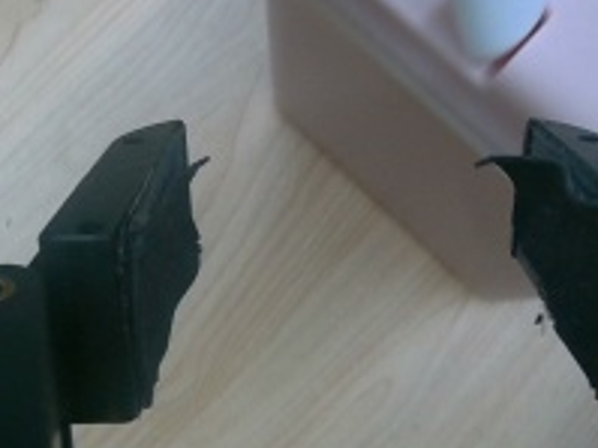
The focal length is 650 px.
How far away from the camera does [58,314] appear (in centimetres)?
7.8

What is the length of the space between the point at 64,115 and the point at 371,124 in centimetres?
14.6

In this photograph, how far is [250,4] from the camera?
0.300 meters

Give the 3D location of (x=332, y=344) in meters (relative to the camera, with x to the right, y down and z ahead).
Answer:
(0.014, 0.050, 0.277)

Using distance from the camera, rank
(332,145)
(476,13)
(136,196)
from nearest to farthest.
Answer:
(136,196) → (476,13) → (332,145)

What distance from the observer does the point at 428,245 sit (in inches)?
10.92

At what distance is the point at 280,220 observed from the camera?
0.284 meters

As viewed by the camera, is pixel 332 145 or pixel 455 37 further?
pixel 332 145

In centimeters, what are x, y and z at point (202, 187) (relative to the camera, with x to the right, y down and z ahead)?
(-4.2, -1.6, 28.5)

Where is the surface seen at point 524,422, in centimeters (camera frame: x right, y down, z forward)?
(9.4, 8.3, 27.5)

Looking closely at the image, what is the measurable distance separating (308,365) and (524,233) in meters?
0.177

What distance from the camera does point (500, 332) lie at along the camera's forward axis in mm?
280

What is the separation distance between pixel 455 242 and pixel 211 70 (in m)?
0.133

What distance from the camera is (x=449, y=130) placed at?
177mm

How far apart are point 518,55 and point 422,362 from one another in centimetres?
16.0

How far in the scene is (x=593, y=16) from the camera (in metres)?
0.151

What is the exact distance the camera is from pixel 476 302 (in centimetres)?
28.2

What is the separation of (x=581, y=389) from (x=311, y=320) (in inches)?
4.67

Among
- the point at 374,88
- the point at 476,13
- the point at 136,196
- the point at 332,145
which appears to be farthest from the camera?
the point at 332,145

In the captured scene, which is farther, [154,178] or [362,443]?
[362,443]

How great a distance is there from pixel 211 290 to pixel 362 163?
8.3 cm

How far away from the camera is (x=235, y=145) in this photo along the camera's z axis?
0.288 m
